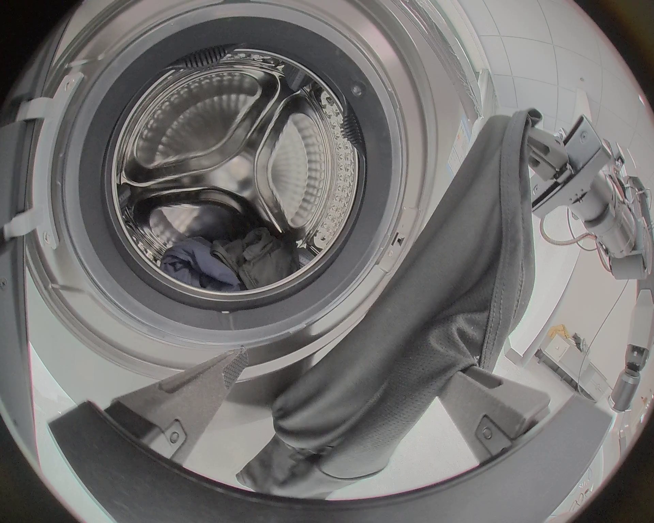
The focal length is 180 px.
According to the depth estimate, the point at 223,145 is 288mm from the camera.
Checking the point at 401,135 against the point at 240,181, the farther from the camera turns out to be the point at 240,181.
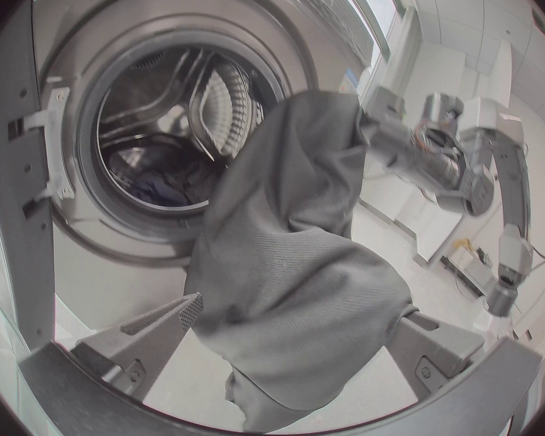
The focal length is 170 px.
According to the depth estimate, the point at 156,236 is 241mm from the camera.
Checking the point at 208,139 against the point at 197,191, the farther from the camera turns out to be the point at 208,139.
